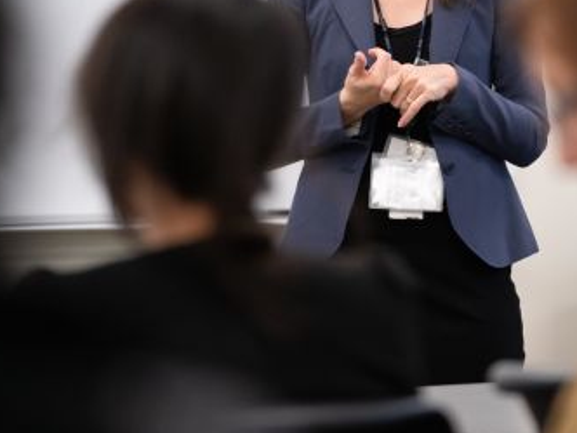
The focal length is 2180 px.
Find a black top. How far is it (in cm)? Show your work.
Location: (245, 315)
Opposite edges: (16, 291), (416, 336)
Size in the image = √((416 − 16)² + (336 − 291)²) = 403 px
Physical size ≈ 36.8 cm
Distance = focal length × physical size / size in the image = 2180 × 36.8 / 403 = 199.1 cm
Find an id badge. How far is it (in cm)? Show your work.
Location: (405, 179)
Opposite edges: (391, 136), (419, 216)
Size in the image = √((419 − 391)² + (216 − 136)²) = 85 px
Physical size ≈ 13.2 cm
Distance = focal length × physical size / size in the image = 2180 × 13.2 / 85 = 338.5 cm
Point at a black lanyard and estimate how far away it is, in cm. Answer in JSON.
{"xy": [388, 30], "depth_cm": 354.3}
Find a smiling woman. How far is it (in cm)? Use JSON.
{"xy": [414, 80], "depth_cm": 330.8}
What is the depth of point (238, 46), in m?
2.09
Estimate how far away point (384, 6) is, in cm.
357.4
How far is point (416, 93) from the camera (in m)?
3.31
